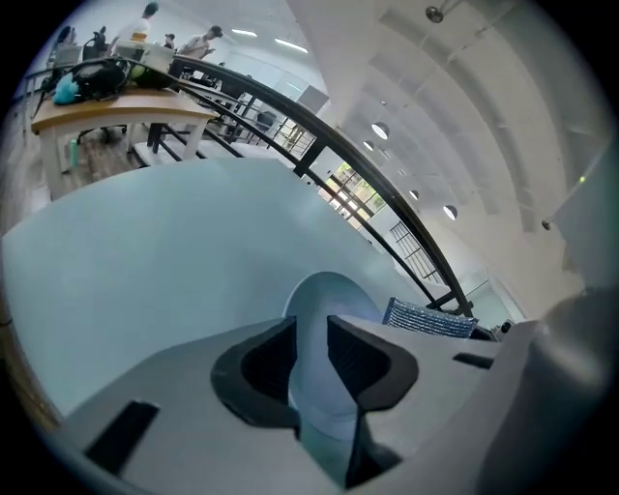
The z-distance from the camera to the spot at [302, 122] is 601 mm.
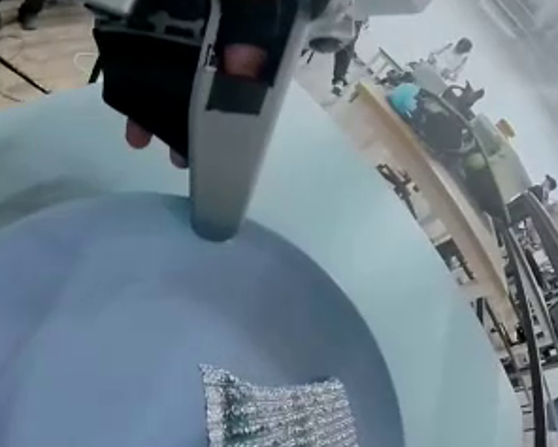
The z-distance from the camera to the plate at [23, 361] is 81 mm.
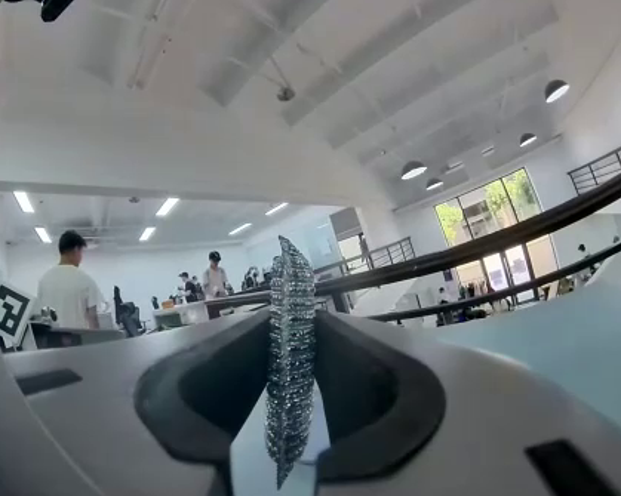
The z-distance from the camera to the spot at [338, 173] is 5074 mm.
